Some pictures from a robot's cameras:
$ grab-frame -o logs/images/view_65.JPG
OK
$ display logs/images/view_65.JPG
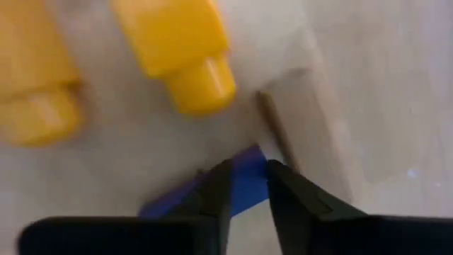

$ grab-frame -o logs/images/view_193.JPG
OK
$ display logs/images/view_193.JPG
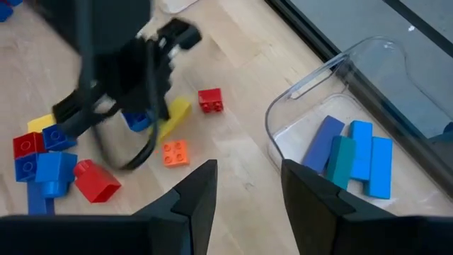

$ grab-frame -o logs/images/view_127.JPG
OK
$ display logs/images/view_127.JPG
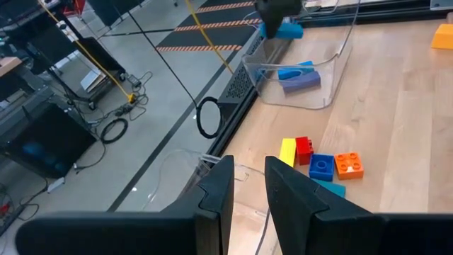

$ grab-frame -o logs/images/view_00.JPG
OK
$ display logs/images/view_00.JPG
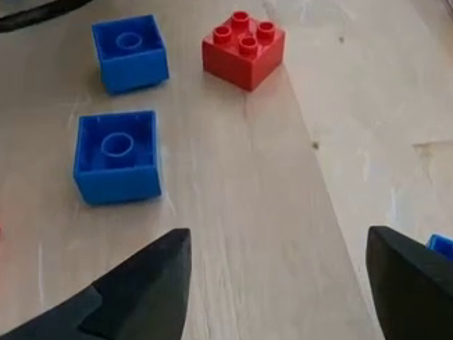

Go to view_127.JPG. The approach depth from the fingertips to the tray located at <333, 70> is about 11.1 inches.
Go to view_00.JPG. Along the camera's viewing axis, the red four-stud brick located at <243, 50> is 8.8 inches out.
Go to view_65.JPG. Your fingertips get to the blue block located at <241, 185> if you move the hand 0.2 inches left, 0.3 inches down and 0.1 inches back.
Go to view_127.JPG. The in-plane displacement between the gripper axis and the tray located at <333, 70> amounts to 6.2 inches right and 0.7 inches up.
